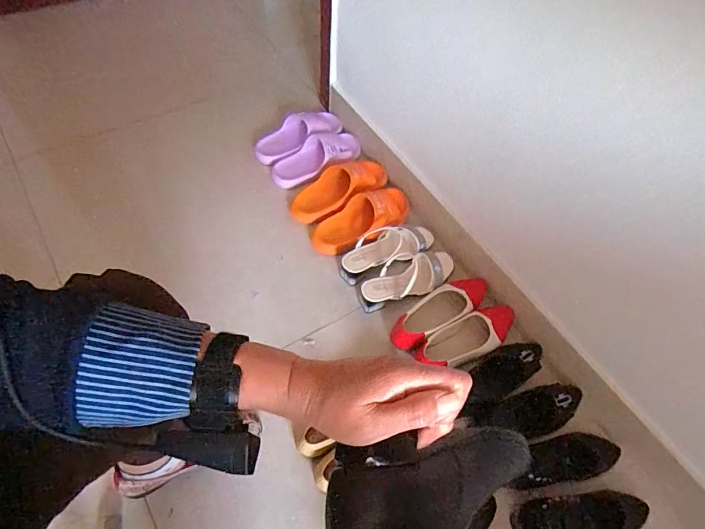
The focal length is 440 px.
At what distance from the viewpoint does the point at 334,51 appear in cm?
117.0

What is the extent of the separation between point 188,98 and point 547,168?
1.036 m

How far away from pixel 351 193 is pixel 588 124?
21.79 inches

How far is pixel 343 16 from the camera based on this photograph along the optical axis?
109.4 cm

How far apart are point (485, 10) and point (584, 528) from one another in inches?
39.48

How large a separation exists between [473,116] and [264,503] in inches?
38.56

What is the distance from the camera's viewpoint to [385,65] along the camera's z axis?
3.686 ft

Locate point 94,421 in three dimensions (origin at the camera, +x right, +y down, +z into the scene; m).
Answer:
(-0.188, 0.115, 0.309)

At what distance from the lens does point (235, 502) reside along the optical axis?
712 millimetres

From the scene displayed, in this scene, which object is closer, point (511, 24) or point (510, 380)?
point (510, 380)

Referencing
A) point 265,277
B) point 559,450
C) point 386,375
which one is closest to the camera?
point 386,375

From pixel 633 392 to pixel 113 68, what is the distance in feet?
5.152

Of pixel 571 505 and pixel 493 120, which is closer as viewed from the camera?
pixel 571 505

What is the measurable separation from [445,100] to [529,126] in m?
0.208

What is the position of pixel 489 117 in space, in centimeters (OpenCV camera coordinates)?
(33.0, -34.6, 110.5)

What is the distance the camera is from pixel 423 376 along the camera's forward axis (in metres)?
0.280

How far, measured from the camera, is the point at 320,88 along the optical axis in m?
1.303

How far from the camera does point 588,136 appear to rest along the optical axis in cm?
104.1

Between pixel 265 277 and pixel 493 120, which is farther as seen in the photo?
pixel 493 120

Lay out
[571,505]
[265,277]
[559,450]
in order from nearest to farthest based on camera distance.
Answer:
1. [571,505]
2. [559,450]
3. [265,277]

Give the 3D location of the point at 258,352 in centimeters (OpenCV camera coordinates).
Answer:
(-6.9, 6.5, 31.5)

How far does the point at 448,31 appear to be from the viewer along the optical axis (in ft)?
3.370

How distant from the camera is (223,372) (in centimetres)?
30.1
